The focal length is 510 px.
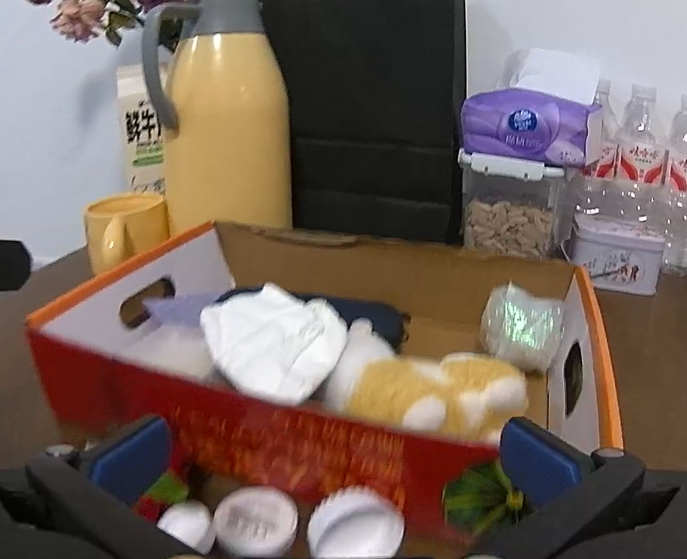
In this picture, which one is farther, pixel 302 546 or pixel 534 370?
pixel 534 370

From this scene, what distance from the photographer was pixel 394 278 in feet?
1.382

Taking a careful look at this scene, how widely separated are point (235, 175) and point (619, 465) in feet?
1.512

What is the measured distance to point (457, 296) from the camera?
0.406 metres

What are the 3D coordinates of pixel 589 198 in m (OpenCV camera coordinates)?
(0.296, -0.100, 0.555)

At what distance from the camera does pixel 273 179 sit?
1.691ft

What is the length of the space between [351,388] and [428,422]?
0.150 ft

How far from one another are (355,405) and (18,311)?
396 millimetres

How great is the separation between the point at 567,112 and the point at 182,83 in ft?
1.239

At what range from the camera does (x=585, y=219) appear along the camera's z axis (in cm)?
52.9

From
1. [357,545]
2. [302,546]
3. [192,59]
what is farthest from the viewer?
[192,59]

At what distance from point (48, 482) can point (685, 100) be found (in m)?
0.674

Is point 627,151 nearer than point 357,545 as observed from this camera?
No

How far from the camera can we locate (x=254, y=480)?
9.41 inches

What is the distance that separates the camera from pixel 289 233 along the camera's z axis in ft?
1.450

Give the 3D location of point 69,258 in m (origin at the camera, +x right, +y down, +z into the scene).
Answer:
(-0.353, -0.030, 0.589)

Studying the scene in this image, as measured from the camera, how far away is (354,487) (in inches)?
8.50

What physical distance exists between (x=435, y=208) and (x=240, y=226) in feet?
0.742

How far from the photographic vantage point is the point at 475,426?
24.3cm

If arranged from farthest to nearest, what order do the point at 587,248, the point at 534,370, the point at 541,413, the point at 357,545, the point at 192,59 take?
the point at 587,248, the point at 192,59, the point at 534,370, the point at 541,413, the point at 357,545

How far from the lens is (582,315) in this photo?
309 mm

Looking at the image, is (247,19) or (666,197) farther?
(666,197)

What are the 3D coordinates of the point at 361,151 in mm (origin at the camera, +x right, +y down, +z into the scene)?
(21, -148, 574)
